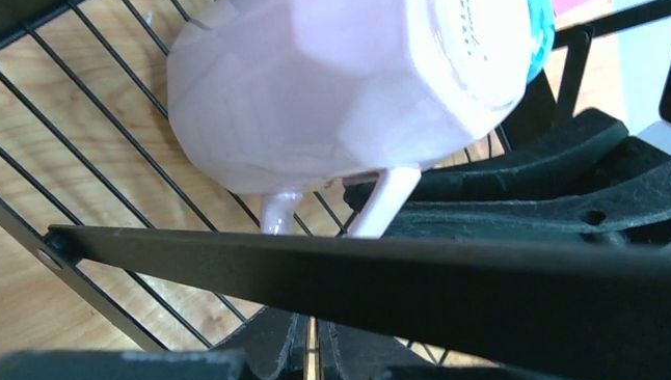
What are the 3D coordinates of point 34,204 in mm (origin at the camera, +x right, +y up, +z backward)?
(-112, -5, -161)

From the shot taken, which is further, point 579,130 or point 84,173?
point 579,130

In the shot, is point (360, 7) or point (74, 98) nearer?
point (360, 7)

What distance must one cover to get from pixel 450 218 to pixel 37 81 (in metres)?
0.159

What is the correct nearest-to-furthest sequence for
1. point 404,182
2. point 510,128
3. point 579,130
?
point 404,182 → point 579,130 → point 510,128

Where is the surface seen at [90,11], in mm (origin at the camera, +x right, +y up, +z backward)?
(-99, 72, -179)

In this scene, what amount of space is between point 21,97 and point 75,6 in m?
0.042

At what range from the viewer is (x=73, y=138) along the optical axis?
171mm

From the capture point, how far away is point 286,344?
0.253 ft

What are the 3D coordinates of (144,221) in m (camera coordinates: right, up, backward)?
(-0.081, -0.013, -0.187)

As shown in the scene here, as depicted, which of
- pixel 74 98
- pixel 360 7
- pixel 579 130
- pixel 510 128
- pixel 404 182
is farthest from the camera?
pixel 510 128

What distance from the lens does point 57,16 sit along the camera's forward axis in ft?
0.561

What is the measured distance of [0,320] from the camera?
15.1cm

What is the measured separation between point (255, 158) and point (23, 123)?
87 mm

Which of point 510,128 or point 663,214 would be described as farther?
point 510,128

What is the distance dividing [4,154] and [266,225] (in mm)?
96

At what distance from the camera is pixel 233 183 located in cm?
18.4

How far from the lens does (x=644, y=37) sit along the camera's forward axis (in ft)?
2.181

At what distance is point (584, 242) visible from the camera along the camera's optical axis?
15.2 centimetres

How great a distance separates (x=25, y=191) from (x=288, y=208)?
0.098 m

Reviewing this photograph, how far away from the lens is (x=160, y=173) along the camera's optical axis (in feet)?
0.637

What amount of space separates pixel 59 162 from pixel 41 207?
0.018 meters

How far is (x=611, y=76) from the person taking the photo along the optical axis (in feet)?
2.058
